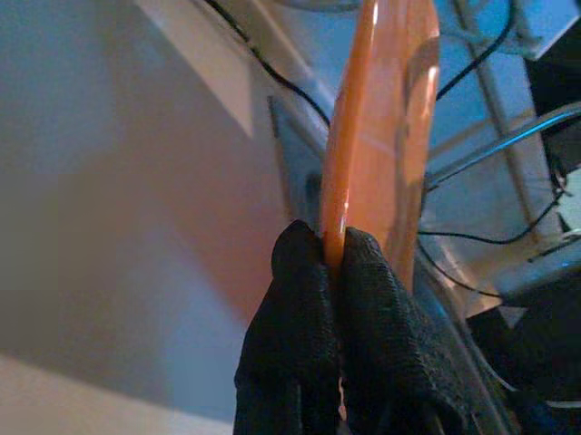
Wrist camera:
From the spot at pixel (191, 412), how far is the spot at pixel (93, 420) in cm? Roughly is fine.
Roughly 3 cm.
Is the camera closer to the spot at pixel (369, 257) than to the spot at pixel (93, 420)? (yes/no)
Yes.
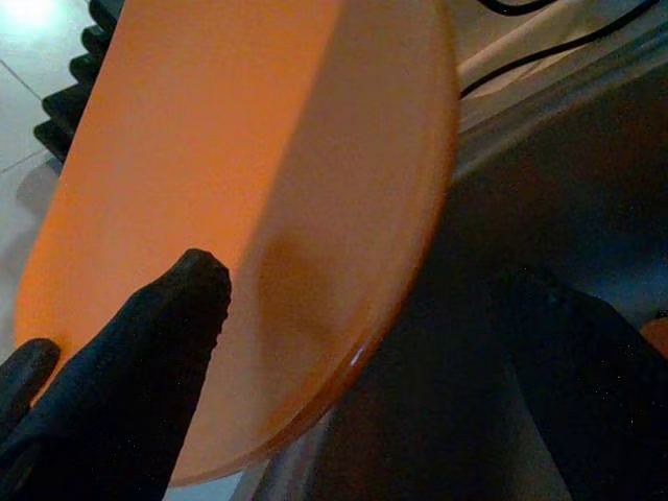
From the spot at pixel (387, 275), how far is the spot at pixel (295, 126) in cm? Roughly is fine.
Roughly 7 cm.
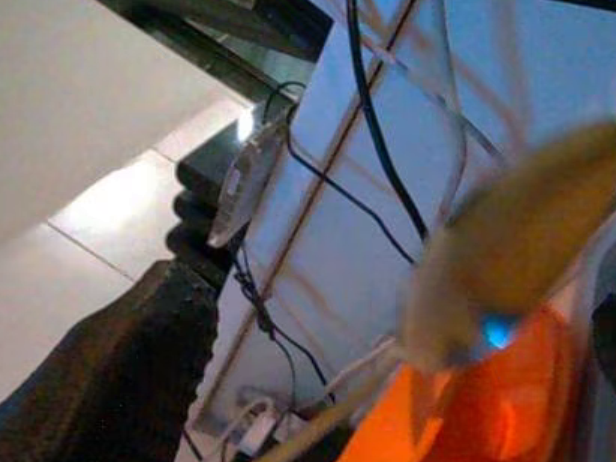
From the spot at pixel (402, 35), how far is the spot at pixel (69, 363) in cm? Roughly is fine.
Roughly 39 cm.
